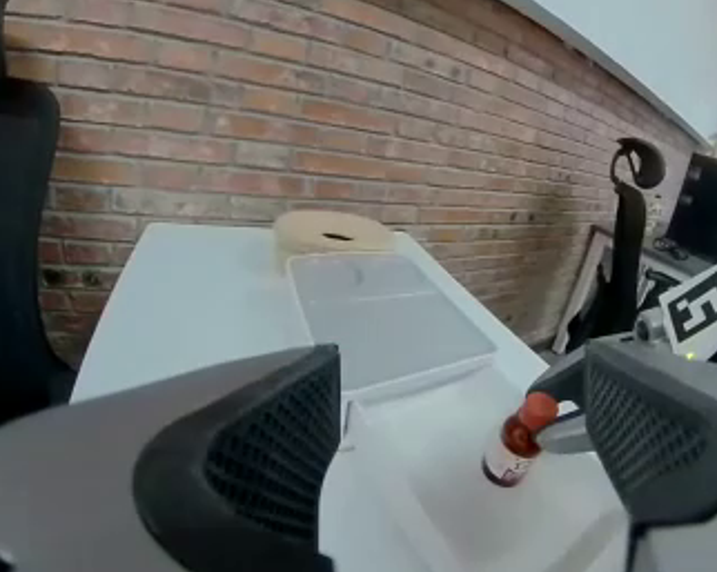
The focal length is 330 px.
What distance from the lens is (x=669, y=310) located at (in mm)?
203

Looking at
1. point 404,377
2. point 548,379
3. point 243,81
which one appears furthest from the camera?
point 243,81

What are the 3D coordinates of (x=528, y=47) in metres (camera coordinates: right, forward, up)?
(0.490, 0.746, 0.710)

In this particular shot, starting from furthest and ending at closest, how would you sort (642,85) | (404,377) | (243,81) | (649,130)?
(649,130), (642,85), (243,81), (404,377)

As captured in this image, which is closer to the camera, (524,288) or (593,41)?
(593,41)

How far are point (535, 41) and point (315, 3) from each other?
2.275ft

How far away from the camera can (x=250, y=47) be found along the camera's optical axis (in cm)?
58.3

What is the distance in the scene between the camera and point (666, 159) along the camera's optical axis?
4.589ft

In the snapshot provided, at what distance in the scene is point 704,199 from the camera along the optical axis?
98.3 centimetres

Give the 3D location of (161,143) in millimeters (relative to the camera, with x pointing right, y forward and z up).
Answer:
(-414, 635, 256)

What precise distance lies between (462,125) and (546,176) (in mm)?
475

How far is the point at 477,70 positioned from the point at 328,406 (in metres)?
0.947

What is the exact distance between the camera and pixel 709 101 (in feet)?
3.636

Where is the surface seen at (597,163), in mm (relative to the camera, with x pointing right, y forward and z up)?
(1027, 1139, 488)

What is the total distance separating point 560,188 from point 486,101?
0.553 meters

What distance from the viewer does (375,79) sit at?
689mm

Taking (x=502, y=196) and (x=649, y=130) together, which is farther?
(x=649, y=130)

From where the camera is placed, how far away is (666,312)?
0.204 meters

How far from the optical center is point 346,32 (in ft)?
2.006

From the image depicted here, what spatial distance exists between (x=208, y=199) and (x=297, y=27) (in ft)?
1.351

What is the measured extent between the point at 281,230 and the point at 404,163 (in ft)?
1.351

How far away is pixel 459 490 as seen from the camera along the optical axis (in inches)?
12.36
